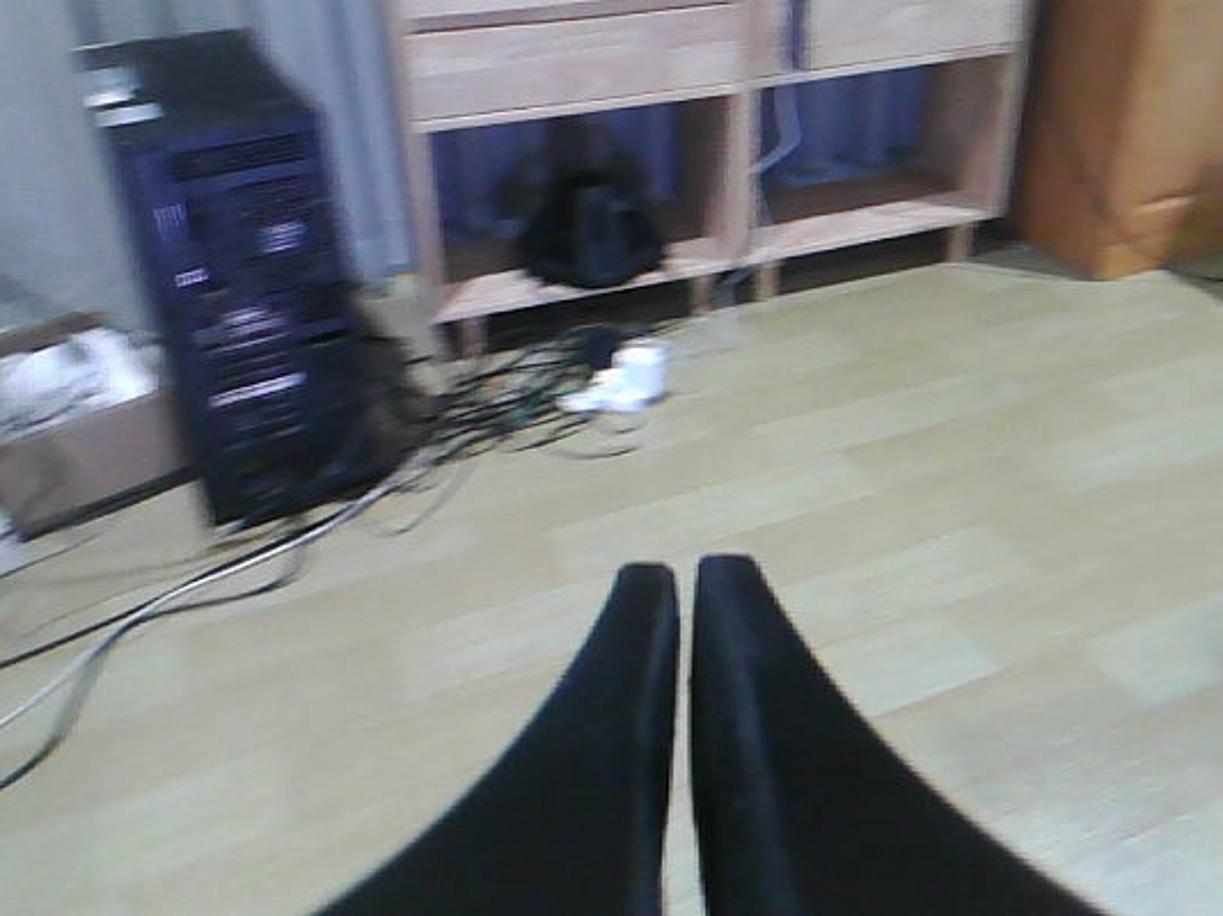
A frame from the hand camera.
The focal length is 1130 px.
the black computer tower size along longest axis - 0.75 metres
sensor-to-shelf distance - 1.75 metres
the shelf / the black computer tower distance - 0.63 metres
